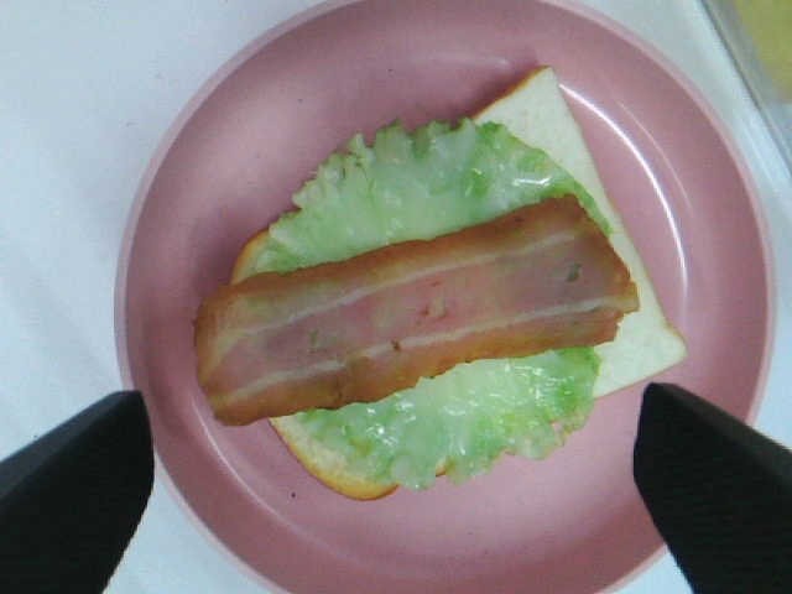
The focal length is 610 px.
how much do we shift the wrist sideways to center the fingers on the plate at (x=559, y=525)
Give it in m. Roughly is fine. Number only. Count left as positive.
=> -0.06
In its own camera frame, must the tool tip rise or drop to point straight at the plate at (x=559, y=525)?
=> down
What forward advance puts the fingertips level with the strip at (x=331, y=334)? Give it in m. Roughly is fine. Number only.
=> 0.05
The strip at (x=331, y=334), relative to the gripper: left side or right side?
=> left
